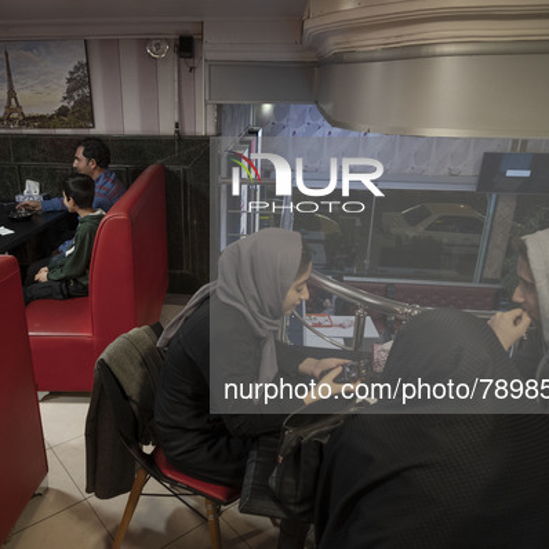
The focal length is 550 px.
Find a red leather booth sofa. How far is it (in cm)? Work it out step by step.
Pixel: (109, 288)
Edge pixels: (46, 388), (164, 173)
Size in the image = sqrt((164 - 46)^2 + (388 - 173)^2) = 245 px
Actual size ≈ 115.4 cm
Distance = focal length * actual size / size in the image = 550 * 115.4 / 245 = 259.1 cm
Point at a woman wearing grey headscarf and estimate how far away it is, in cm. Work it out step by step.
Pixel: (235, 359)
Edge pixels: (193, 475), (282, 229)
Size in the image = sqrt((282 - 193)^2 + (475 - 229)^2) = 262 px
Actual size ≈ 76.1 cm
Distance = focal length * actual size / size in the image = 550 * 76.1 / 262 = 159.8 cm
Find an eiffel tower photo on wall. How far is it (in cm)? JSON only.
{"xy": [32, 84], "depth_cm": 359.3}
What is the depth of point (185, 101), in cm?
353.8
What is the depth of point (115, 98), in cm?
359.2
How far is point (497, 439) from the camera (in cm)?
118.4
